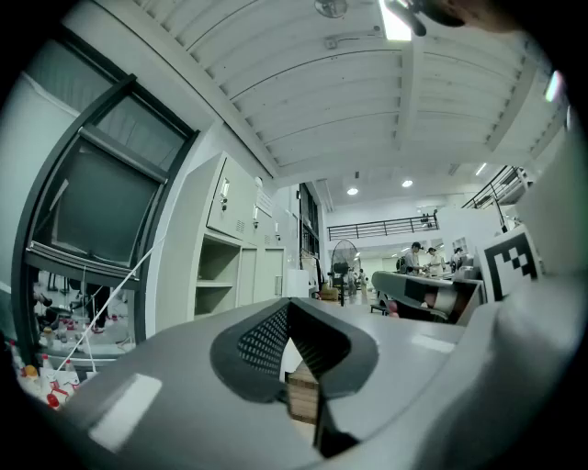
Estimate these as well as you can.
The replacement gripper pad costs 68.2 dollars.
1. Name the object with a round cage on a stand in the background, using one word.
Fan
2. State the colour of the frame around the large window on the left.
The window frame is black.
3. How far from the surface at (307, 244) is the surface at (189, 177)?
4.22 meters
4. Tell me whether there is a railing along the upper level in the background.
Yes, a railing runs along the upper level.
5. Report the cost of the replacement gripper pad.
The replacement gripper pad costs 68.2 dollars.
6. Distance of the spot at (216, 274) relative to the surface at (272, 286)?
0.40 meters
